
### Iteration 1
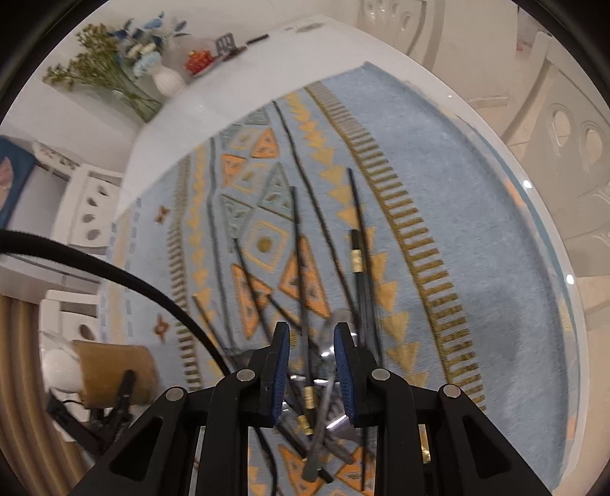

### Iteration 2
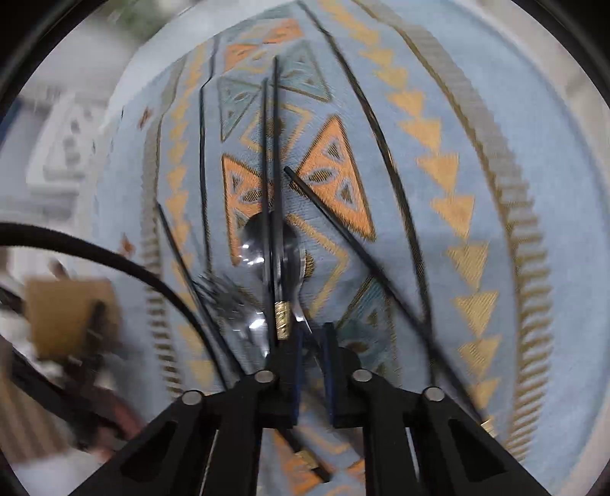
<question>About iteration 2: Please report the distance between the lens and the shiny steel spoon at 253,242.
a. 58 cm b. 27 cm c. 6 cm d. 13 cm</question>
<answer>d</answer>
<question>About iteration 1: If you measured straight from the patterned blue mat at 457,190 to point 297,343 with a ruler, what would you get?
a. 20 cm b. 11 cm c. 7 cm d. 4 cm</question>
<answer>a</answer>

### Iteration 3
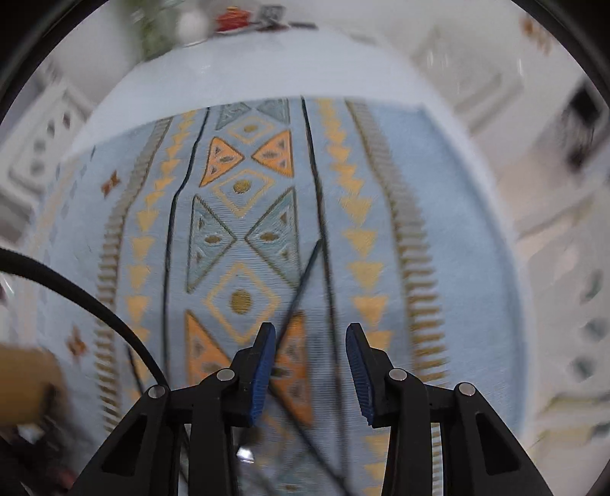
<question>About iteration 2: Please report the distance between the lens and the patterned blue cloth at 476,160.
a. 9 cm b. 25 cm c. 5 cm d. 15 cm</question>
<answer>a</answer>
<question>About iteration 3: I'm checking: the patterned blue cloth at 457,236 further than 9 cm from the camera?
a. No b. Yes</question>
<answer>b</answer>

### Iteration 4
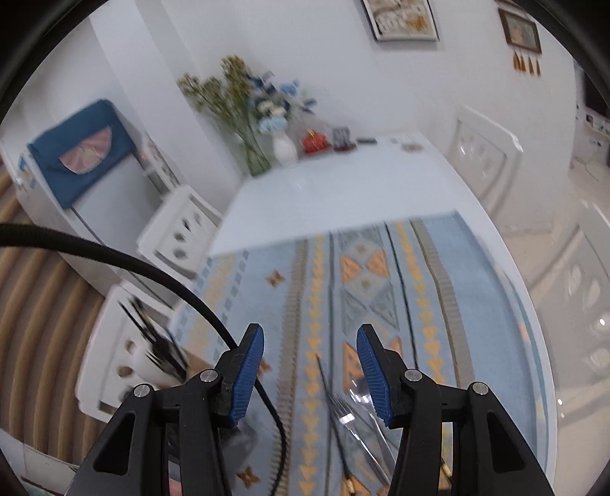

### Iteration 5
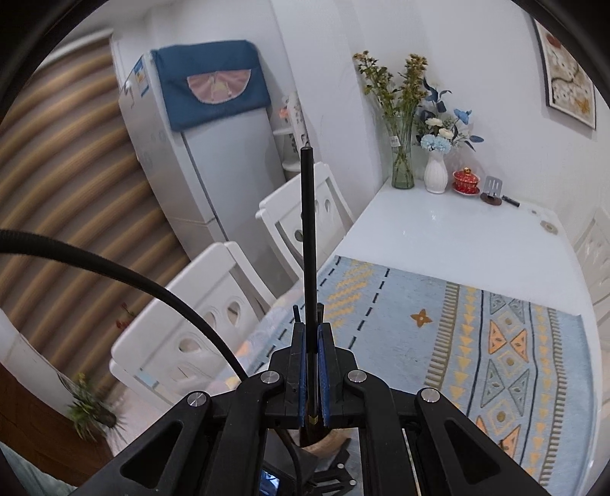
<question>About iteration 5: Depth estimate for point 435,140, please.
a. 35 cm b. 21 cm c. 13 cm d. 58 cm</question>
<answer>d</answer>
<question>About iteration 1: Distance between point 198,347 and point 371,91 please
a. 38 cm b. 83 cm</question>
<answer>a</answer>
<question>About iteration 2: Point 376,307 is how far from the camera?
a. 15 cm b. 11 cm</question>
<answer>b</answer>
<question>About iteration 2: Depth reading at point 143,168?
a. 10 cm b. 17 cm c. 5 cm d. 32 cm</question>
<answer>b</answer>
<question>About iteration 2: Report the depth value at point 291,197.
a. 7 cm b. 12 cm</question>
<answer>b</answer>
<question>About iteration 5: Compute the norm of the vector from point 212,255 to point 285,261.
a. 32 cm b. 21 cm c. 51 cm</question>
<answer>b</answer>
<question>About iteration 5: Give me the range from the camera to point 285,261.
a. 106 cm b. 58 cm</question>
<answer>b</answer>
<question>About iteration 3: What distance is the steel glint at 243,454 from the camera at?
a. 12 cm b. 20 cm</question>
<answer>a</answer>
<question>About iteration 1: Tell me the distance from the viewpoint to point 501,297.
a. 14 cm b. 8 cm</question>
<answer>a</answer>
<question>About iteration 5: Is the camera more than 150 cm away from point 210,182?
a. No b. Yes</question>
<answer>a</answer>
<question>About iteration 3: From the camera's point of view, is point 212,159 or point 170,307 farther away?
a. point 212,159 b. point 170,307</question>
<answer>a</answer>
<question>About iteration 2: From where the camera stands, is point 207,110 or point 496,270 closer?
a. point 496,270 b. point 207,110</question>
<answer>a</answer>
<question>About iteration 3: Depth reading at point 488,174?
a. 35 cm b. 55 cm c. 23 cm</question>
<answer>c</answer>
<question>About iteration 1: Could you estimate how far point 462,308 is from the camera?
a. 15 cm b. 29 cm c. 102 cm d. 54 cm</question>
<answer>a</answer>
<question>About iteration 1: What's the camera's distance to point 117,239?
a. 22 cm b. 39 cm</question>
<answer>b</answer>
